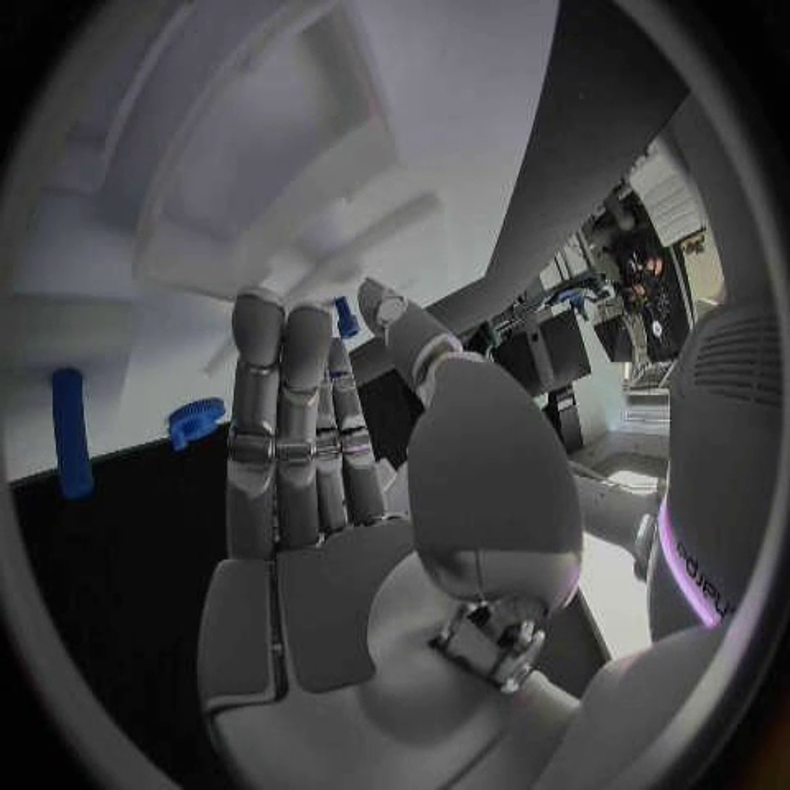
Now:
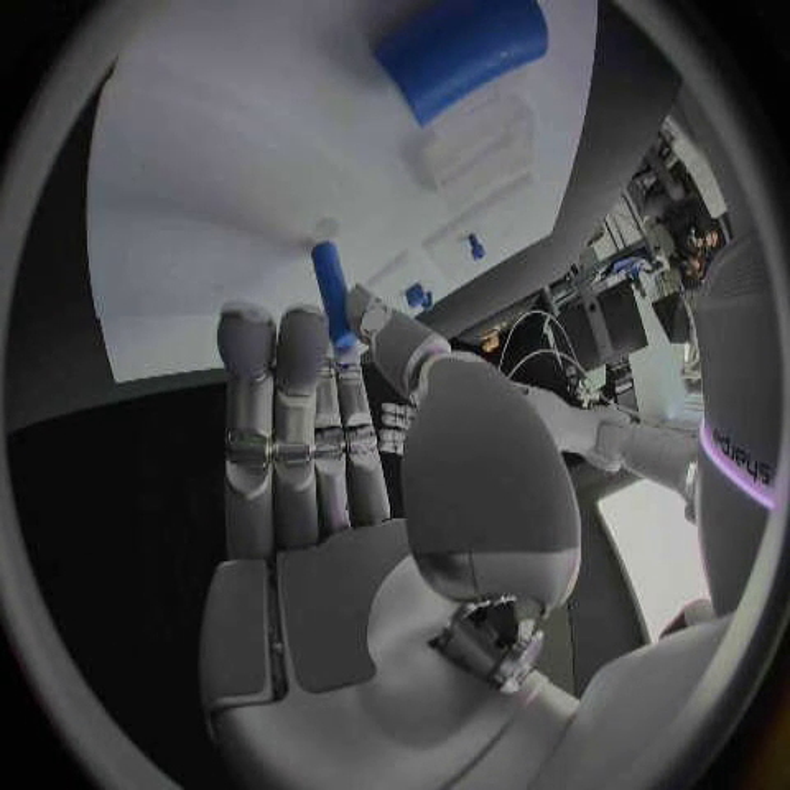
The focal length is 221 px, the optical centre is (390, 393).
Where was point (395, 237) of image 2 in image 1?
[204, 327]
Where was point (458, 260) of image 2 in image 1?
hidden
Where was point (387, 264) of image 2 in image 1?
[218, 352]
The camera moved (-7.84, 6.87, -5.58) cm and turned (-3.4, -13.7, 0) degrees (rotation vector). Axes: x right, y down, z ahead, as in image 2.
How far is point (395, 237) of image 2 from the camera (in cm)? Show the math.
Match in image 1: (204, 327)
Lens distortion: too large to triangulate
Estimated depth ≈ 16.5 cm
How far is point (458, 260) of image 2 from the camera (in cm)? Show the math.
Match in image 1: hidden, so can't triangulate
Estimated depth ≈ 23.7 cm
